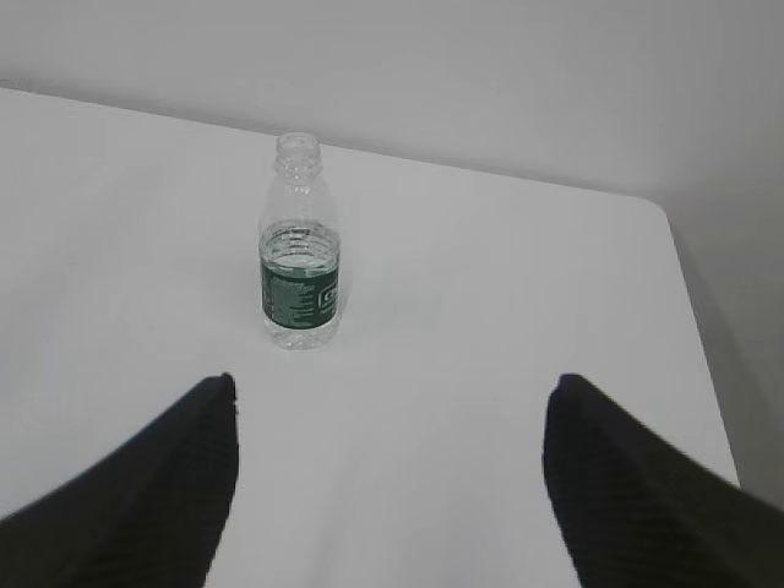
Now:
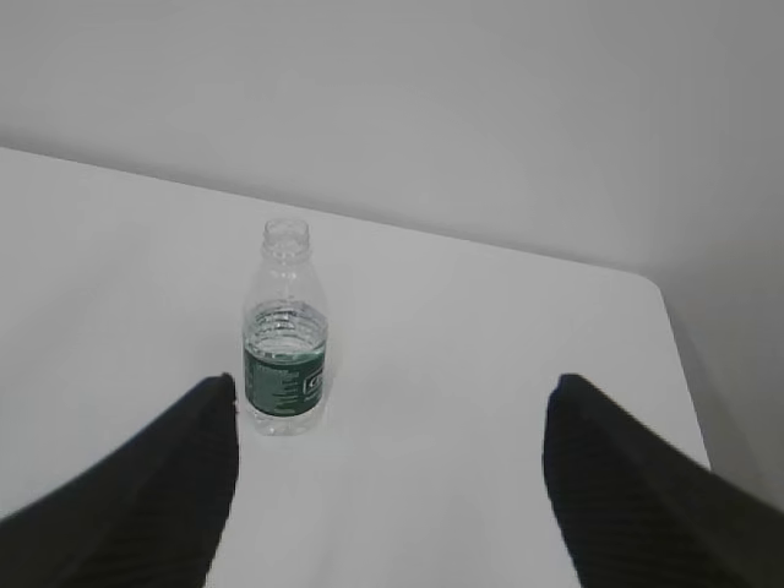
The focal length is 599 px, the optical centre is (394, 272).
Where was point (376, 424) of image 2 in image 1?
[388, 339]
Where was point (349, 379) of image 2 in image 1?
[361, 299]
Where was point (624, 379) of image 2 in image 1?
[627, 296]
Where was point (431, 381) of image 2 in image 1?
[440, 300]
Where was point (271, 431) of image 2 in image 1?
[288, 345]
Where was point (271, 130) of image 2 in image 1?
[277, 61]
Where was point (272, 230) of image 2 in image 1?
[284, 146]
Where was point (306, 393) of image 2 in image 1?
[322, 307]
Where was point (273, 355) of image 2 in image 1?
[290, 269]
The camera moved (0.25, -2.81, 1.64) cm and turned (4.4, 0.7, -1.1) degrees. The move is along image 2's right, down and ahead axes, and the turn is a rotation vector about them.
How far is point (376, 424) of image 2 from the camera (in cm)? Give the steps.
In image 1: (388, 339)
Lens distortion: small
Corrected for the turn = (388, 339) rotated by (-4.4, -0.7, 1.1) degrees = (379, 386)
Shift in y = 386 - 424 = -38 px
Pixels from centre = 386 - 272 = 114 px
Depth = (focal length · move down - pixels from centre · move ahead) / shift = (599 · (-2.81) - 114 · 1.64) / (-38) = (-1683.19 - 186.96) / (-38) = -1870.15 / (-38) = 49.2 cm
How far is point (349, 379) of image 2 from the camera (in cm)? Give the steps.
In image 1: (361, 299)
Lens distortion: small
Corrected for the turn = (361, 299) rotated by (-4.4, -0.7, 1.1) degrees = (352, 345)
Shift in y = 345 - 379 = -34 px
Pixels from centre = 345 - 272 = 73 px
Depth = (focal length · move down - pixels from centre · move ahead) / shift = (599 · (-2.81) - 73 · 1.64) / (-34) = (-1683.19 - 119.72) / (-34) = -1802.91 / (-34) = 53.0 cm
